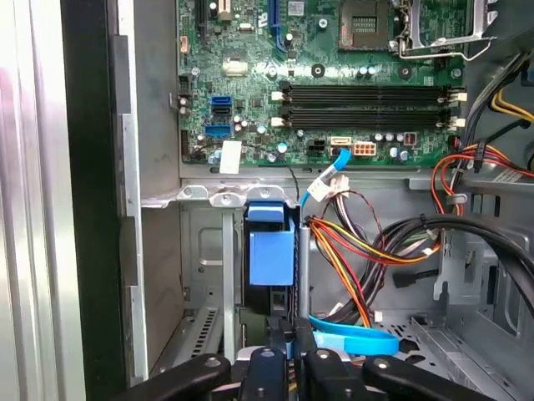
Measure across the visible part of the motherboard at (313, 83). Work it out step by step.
Physical size ≈ 24.2 cm
Opposite edges: (178, 83), (461, 83)
Size in pixels = 461 − 178 = 283 px
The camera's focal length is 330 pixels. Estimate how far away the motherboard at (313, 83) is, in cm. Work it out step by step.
Distance = focal length × physical size ÷ size in pixels = 330 × 24.2 ÷ 283 = 28.2 cm
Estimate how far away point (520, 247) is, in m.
0.205
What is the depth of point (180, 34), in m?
0.279
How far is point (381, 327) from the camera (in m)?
0.310
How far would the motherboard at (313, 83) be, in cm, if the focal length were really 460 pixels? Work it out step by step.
Distance = focal length × physical size ÷ size in pixels = 460 × 24.2 ÷ 283 = 39.3 cm
